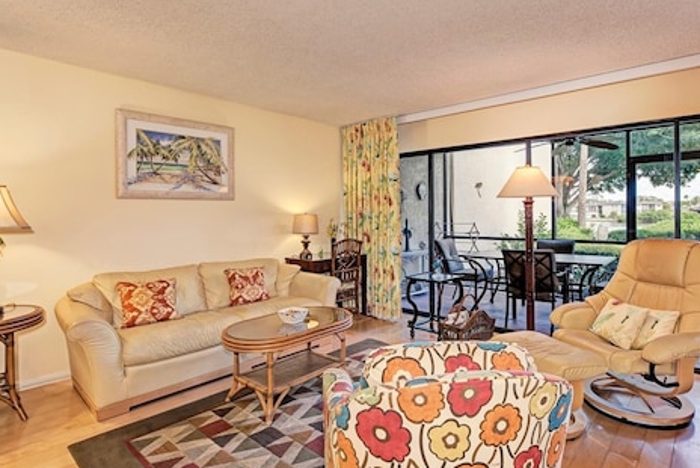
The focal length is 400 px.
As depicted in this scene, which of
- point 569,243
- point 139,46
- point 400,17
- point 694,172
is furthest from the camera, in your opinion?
point 569,243

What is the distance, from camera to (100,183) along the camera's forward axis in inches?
146

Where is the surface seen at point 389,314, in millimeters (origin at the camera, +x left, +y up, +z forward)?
(-531, -1013, 5171)

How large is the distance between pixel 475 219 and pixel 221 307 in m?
3.95

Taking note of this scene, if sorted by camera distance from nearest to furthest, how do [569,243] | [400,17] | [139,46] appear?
[400,17], [139,46], [569,243]

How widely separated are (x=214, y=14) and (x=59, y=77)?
70.3 inches

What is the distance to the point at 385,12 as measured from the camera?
2442 mm

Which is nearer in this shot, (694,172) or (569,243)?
(694,172)

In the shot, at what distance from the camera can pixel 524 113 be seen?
418 cm

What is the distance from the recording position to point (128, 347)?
295 centimetres

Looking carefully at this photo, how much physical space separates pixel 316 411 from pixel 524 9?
2.96 metres

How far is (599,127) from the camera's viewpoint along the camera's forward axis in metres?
3.67

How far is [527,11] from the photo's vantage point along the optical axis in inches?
94.0

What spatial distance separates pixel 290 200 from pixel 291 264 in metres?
0.89

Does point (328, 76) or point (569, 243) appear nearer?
point (328, 76)

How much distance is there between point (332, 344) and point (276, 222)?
170 cm

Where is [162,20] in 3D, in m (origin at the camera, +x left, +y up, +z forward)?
(1.20, 1.38, 2.62)

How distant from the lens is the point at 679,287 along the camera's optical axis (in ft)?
8.84

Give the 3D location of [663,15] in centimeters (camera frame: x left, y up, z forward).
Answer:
(-205, 142, 239)

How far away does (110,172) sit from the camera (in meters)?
3.76

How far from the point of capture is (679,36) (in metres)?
2.69

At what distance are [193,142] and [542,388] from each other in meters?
4.02

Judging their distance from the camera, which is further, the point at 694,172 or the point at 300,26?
the point at 694,172
